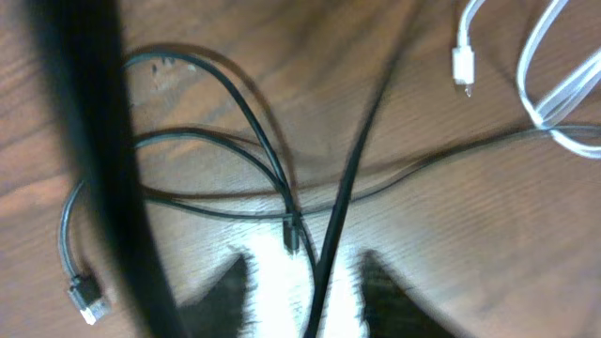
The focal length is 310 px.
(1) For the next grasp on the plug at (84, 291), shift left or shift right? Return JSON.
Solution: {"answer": "left"}
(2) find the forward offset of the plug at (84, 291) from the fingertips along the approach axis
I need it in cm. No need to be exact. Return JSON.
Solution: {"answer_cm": 9}
